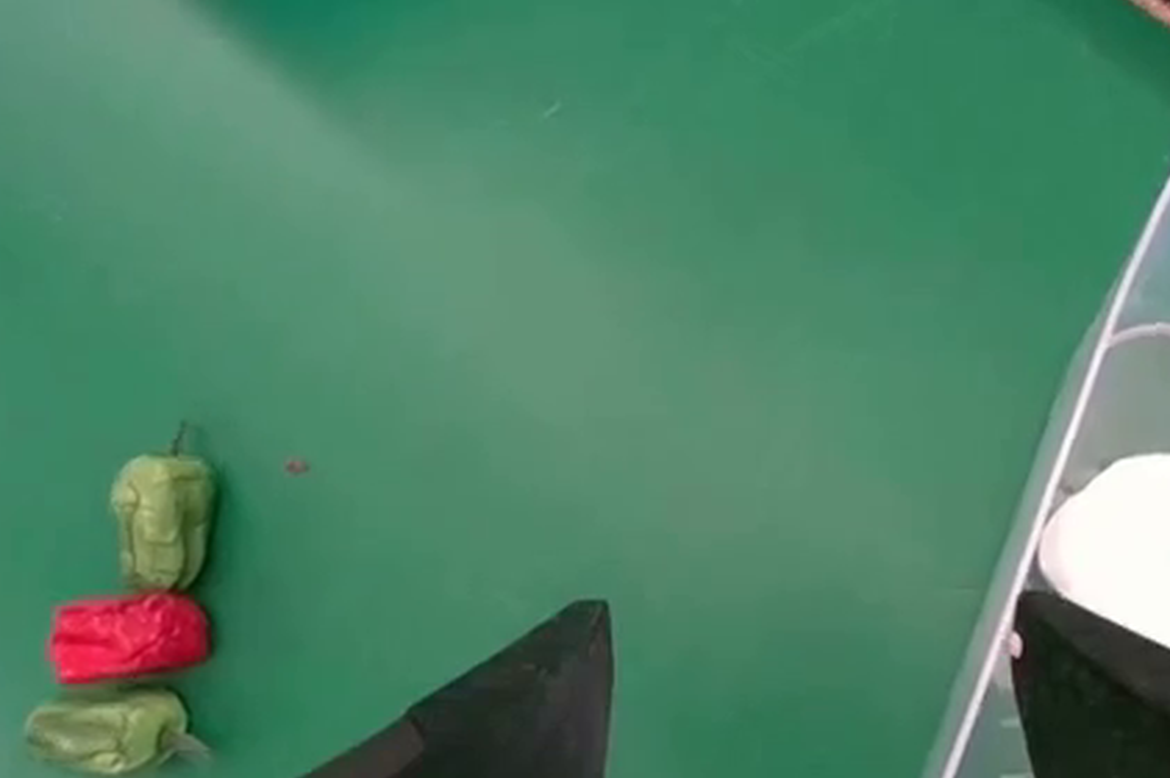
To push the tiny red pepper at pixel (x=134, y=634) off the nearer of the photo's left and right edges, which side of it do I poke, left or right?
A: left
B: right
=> B
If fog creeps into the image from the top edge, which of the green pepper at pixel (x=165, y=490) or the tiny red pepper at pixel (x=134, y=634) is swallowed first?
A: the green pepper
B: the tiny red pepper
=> A
